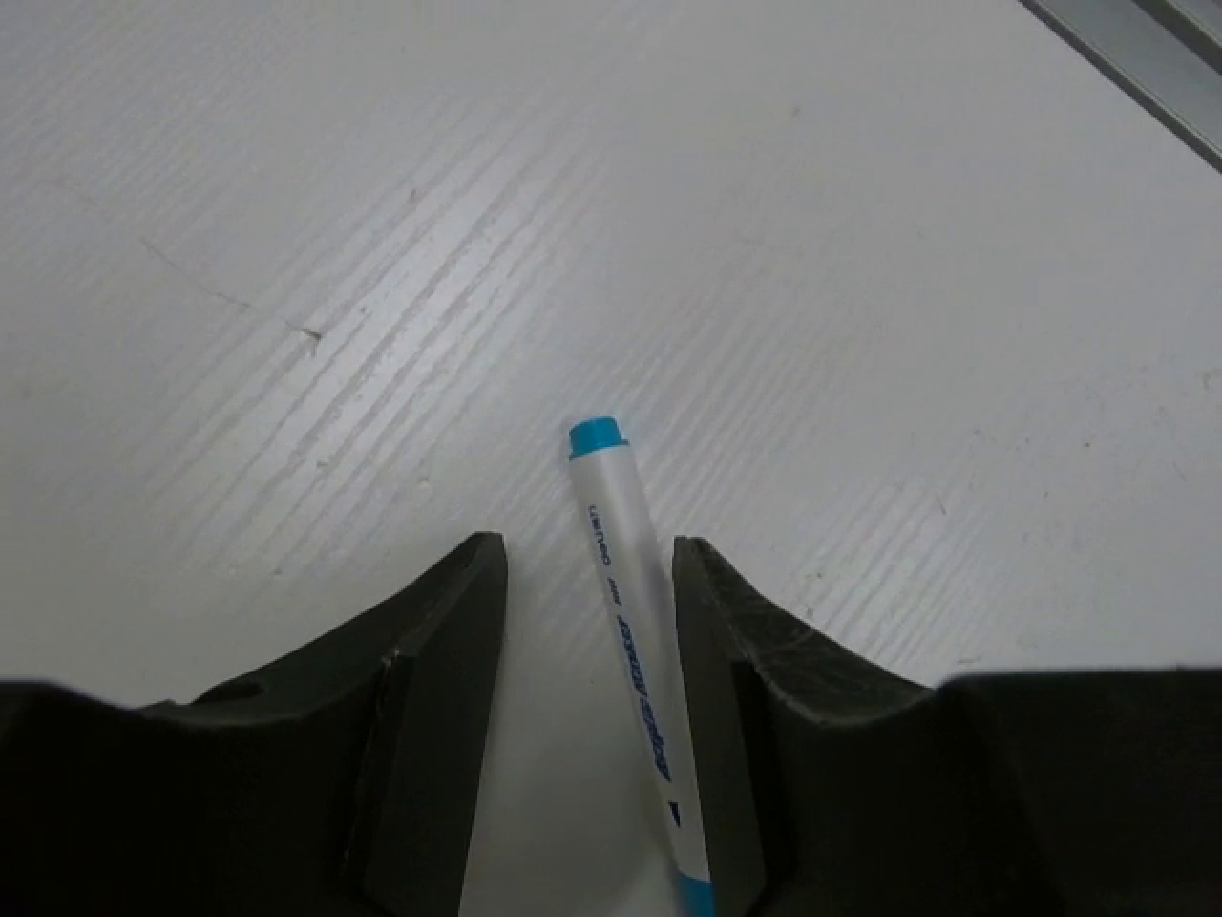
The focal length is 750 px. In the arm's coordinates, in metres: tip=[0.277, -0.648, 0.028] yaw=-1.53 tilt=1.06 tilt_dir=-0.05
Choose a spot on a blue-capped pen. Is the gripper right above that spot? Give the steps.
Blue-capped pen: at (638, 650)
Spot straight below the gripper: (586, 550)
Gap right in the picture ≈ 0.010 m
Gap up in the picture ≈ -0.019 m
Picture right, in the arm's axes = (cos(yaw), sin(yaw)) = (cos(-1.53), sin(-1.53)) = (0.041, -0.999)
Picture up, in the arm's axes = (-sin(yaw), cos(yaw)) = (0.999, 0.041)
Move = gap right × picture right + gap up × picture up = 0.010 × (0.041, -0.999) + (-0.019) × (0.999, 0.041) = (-0.019, -0.011) m
New position = tip + move = (0.277, -0.648) + (-0.019, -0.011) = (0.258, -0.659) m
Length of the move = √((-0.019)² + (-0.011)²) = 0.022 m
Lined up (within 0.02 m)? 0.022 ≥ 0.02, so no
